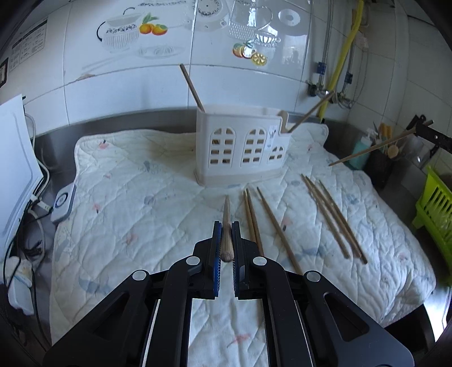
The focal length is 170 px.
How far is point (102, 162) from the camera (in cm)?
34.7
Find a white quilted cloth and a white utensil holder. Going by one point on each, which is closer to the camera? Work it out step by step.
White quilted cloth: pixel (141, 212), depth ≈ 26.4 cm
White utensil holder: pixel (242, 143), depth ≈ 30.4 cm
Depths: 26.4 < 30.4
Closer to the camera: white quilted cloth
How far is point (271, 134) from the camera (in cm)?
31.5
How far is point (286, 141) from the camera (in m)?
0.346
